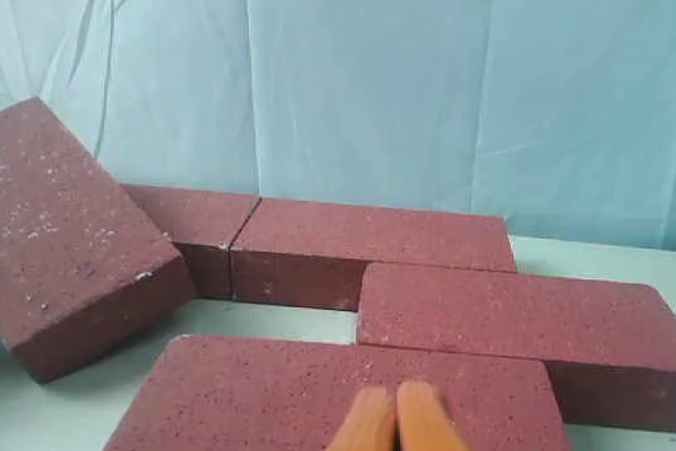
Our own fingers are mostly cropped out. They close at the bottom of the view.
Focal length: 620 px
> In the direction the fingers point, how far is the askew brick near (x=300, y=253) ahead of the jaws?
Still 38.3 cm.
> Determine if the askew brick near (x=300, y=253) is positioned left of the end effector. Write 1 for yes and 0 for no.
1
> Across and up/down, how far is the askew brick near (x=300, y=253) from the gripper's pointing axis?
You'd move 7.9 cm to the left and 9.8 cm down.
